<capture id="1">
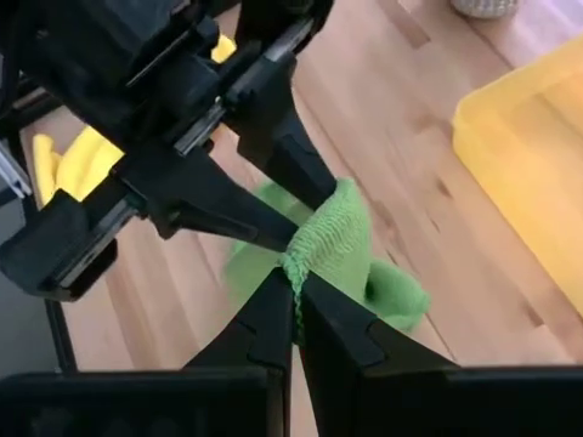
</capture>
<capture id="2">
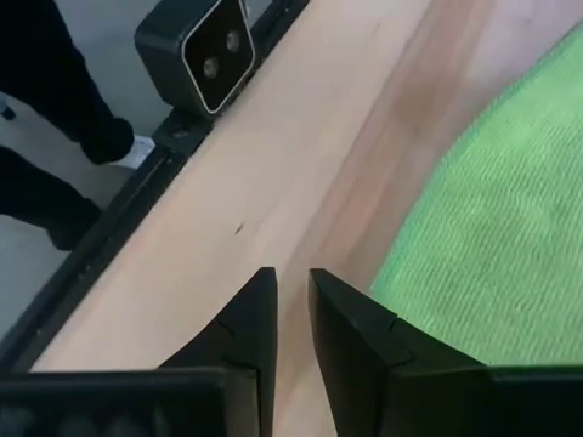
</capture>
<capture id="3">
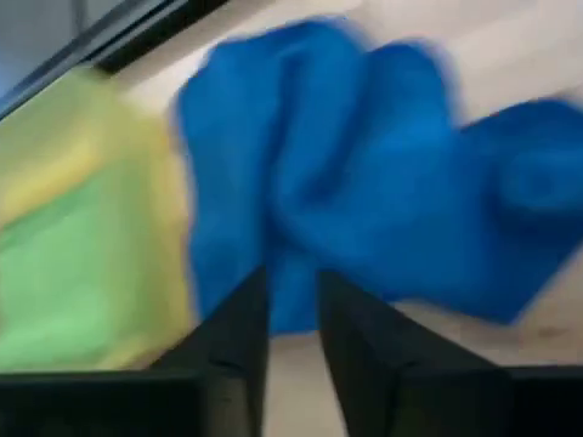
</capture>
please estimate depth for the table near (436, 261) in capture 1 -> 16.0 in
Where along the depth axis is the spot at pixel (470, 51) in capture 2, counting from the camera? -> 8.3 in
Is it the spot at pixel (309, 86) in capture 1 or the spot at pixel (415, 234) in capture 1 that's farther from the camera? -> The spot at pixel (309, 86) in capture 1
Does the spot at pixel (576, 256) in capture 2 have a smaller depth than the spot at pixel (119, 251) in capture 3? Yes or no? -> Yes
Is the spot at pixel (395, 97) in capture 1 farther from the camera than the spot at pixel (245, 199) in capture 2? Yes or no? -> Yes
